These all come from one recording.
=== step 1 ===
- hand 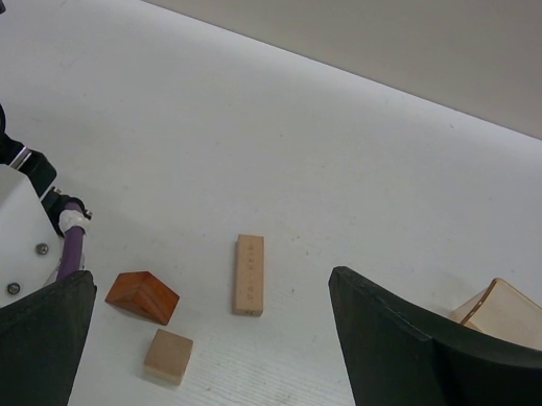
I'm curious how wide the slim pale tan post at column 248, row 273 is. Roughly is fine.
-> 0.03 m.
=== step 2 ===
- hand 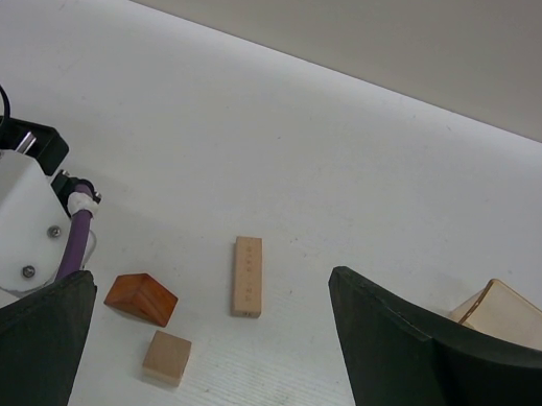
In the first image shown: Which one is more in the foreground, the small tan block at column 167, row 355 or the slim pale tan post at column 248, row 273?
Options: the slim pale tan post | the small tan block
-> the small tan block
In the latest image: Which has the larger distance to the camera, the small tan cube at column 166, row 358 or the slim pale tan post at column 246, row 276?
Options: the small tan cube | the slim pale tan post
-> the slim pale tan post
